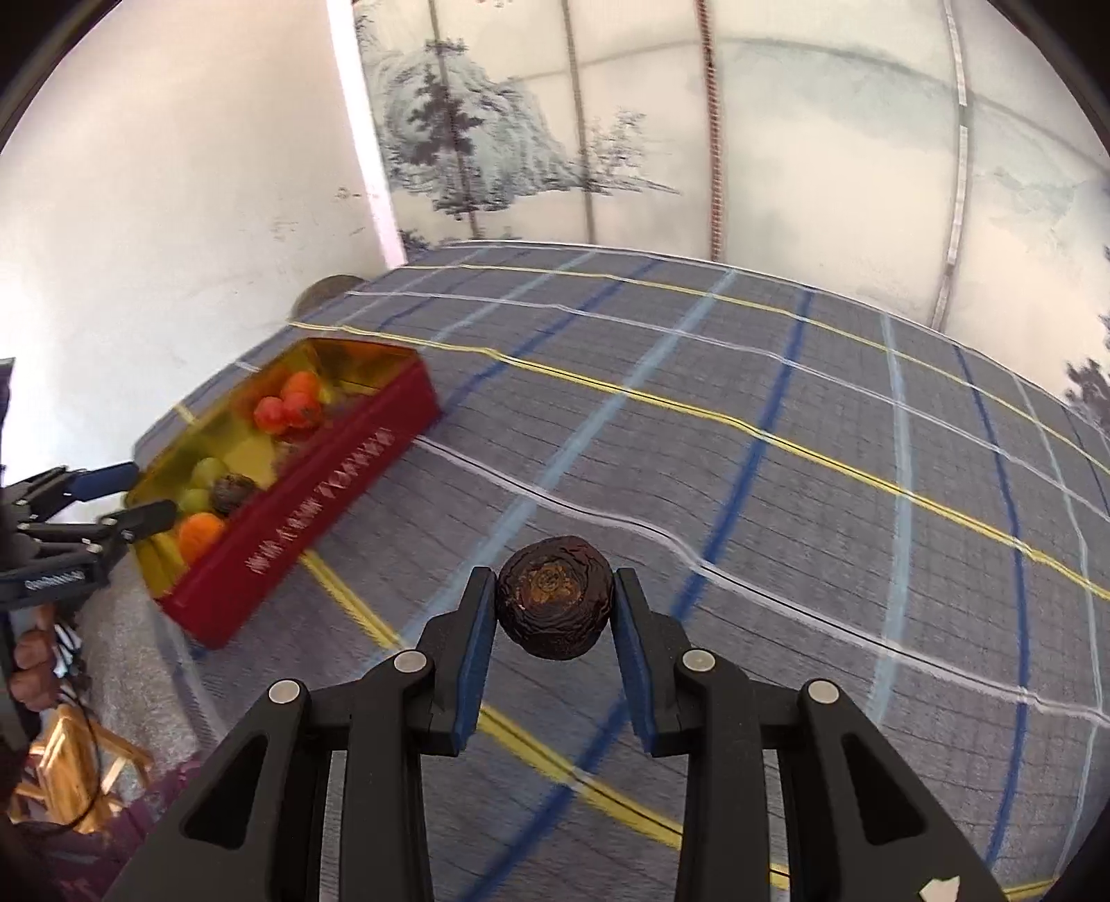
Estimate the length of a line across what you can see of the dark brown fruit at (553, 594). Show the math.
Actual size ~ 3.4 cm
Edge pixels: (549, 658), (558, 537)
Size in pixels = sqrt((558 - 549)**2 + (658 - 537)**2) = 121 px
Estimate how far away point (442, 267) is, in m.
0.606
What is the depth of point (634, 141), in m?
0.782
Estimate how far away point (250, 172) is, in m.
1.017
